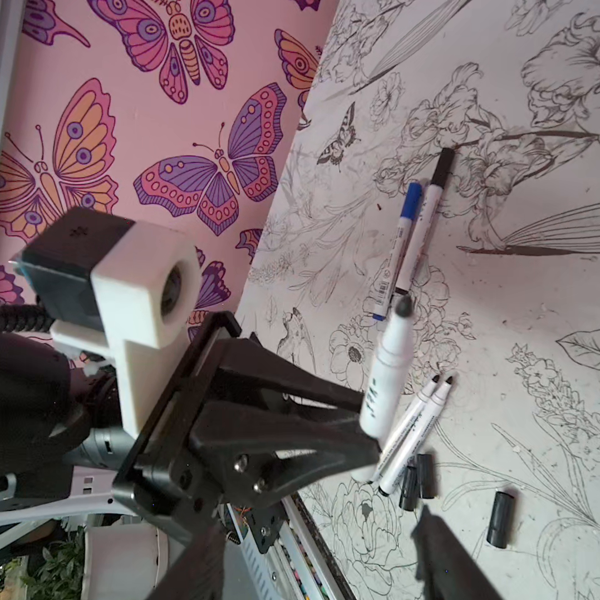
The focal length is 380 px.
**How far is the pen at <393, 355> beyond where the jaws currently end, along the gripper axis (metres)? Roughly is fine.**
0.05 m

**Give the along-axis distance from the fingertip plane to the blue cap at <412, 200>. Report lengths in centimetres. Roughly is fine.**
33 cm

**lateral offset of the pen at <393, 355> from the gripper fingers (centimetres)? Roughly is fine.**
3 cm to the right

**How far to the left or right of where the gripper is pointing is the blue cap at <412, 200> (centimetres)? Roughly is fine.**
10 cm to the right

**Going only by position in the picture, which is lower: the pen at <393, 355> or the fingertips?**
the fingertips

